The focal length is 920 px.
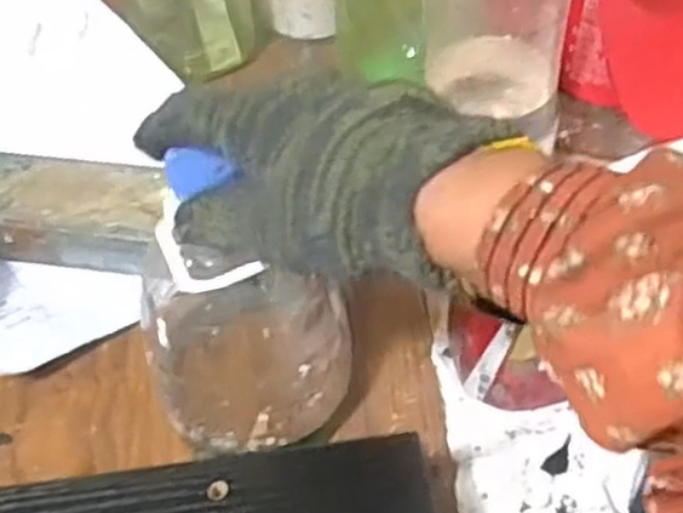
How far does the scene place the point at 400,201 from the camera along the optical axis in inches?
11.27

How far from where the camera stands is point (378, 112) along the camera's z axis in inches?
12.10

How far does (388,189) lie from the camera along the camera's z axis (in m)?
0.29

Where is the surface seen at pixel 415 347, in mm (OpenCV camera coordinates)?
(39, 49, 495)

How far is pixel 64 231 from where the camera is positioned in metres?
0.51

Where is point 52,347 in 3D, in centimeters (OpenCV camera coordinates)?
(-15.9, 5.0, 49.5)

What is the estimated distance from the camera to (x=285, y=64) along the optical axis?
2.112 feet

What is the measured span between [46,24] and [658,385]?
1.630ft

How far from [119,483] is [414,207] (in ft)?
0.56

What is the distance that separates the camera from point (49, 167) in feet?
1.75

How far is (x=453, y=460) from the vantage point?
0.45 m

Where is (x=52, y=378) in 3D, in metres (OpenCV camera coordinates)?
(-0.156, 0.066, 0.486)

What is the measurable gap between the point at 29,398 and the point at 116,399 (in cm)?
4.6

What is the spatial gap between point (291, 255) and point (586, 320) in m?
0.10

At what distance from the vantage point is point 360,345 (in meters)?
0.50

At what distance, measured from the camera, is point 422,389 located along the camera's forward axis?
1.571ft

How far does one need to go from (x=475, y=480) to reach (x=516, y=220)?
20.6 cm
